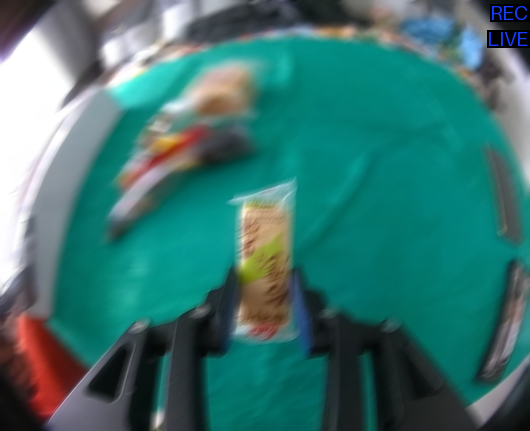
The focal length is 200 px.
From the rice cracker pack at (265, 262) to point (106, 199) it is ten inches.
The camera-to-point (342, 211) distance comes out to six inches.
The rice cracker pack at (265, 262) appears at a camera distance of four inches.
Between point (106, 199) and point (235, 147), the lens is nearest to point (235, 147).
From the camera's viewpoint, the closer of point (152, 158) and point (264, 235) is point (264, 235).
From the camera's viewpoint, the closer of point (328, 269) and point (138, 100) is point (328, 269).
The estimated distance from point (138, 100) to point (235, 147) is thirteen inches.
